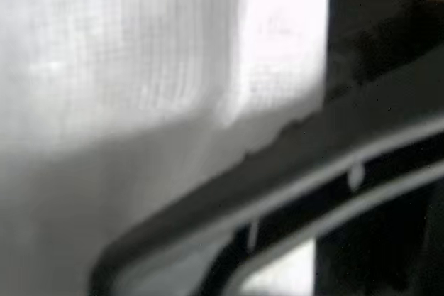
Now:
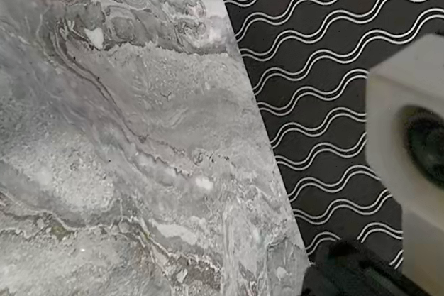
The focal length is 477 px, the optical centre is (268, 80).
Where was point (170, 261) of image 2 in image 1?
hidden
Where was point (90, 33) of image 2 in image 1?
out of view
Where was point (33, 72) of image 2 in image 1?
out of view
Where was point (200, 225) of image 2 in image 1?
hidden
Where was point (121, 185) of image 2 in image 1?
hidden
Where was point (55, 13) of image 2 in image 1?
out of view
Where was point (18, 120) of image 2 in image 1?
out of view
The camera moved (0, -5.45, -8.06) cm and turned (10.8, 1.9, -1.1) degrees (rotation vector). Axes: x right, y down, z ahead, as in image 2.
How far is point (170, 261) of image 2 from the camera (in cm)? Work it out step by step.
Same point in image 1: hidden, so can't triangulate
Estimated depth ~ 40.4 cm
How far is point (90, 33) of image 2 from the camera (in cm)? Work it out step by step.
Same point in image 1: out of view, so can't triangulate
Estimated depth ~ 39.1 cm
